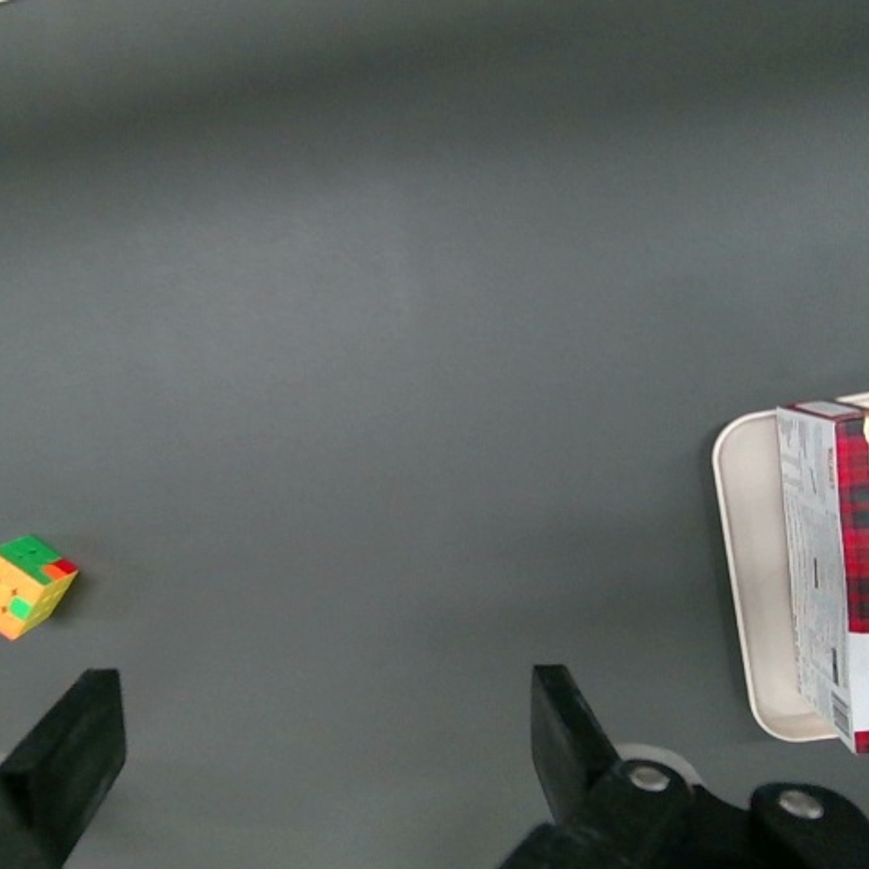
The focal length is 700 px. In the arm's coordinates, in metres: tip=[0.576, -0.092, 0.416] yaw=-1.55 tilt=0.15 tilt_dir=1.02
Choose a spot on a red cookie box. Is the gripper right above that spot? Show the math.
Red cookie box: pixel (855, 580)
Spot straight below the gripper: (419, 465)
Gap right in the image ≈ 0.286 m
Gap up in the image ≈ -0.062 m
Image right, in the arm's axes = (cos(yaw), sin(yaw)) = (cos(-1.55), sin(-1.55)) = (0.021, -1.000)
Image up, in the arm's axes = (-sin(yaw), cos(yaw)) = (1.000, 0.021)
Move = gap right · image right + gap up · image up = 0.286 · (0.021, -1.000) + (-0.062) · (1.000, 0.021) = (-0.056, -0.287) m
Target = tip + move = (0.576, -0.092) + (-0.056, -0.287) = (0.520, -0.379) m
Distance to move = √((-0.056)² + (-0.287)²) = 0.292 m
Lined up (within 0.02 m)? 0.292 ≥ 0.02, so no
